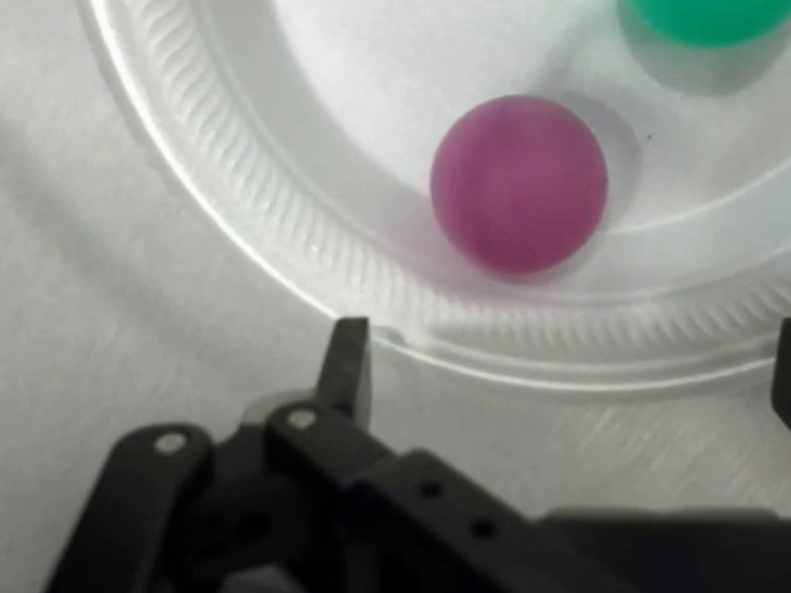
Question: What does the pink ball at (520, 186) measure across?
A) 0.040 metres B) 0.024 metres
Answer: A

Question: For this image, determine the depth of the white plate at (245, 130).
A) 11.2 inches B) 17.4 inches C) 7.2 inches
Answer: C

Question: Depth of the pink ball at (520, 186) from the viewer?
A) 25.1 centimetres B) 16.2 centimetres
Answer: B

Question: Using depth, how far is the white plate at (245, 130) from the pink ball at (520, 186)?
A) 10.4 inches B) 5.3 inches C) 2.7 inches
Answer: C

